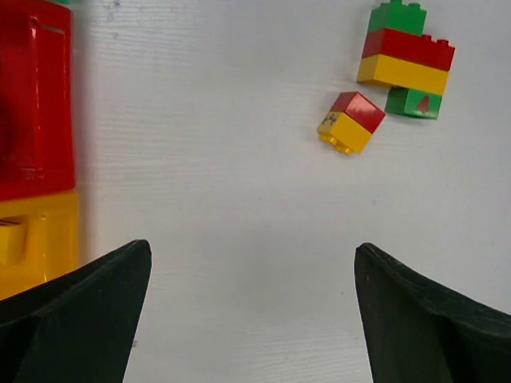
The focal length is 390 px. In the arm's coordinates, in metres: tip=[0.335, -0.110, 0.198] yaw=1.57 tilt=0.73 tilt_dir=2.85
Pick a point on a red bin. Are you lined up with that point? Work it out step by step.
Red bin: at (18, 90)
Where the gripper would land if it went straight down: (204, 185)
Offset right in the picture ≈ -0.129 m
Offset up in the picture ≈ 0.073 m
Picture right, in the arm's axes = (cos(yaw), sin(yaw)) = (cos(1.57), sin(1.57)) = (0.001, 1.000)
Picture up, in the arm's axes = (-sin(yaw), cos(yaw)) = (-1.000, 0.001)
Move = offset right * picture right + offset up * picture up = -0.129 * (0.001, 1.000) + 0.073 * (-1.000, 0.001) = (-0.073, -0.129) m
Target = tip + move = (0.335, -0.110) + (-0.073, -0.129) = (0.262, -0.239) m
Distance to move = sqrt((-0.073)^2 + (-0.129)^2) = 0.148 m
Lined up (within 0.02 m)? 0.148 >= 0.02, so no
